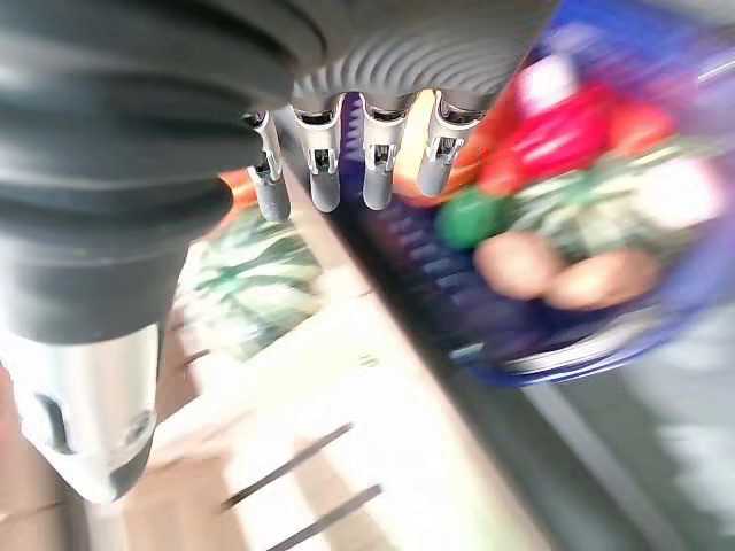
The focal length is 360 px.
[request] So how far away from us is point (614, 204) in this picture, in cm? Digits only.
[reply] 43.9
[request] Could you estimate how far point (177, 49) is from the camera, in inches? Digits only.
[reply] 1.7
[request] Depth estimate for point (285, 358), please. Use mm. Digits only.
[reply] 412
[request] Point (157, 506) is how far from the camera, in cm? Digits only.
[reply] 44.7
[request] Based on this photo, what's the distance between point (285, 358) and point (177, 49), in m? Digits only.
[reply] 0.388
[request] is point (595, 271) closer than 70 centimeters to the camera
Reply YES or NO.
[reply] YES
